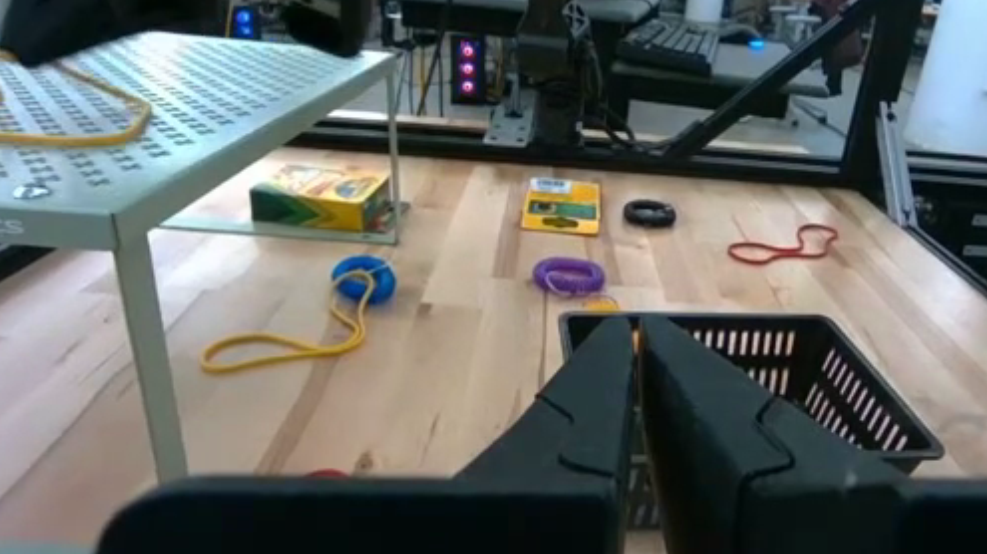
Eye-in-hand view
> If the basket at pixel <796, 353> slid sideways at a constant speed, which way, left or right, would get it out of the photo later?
Left
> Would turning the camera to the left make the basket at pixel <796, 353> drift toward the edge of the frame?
Yes
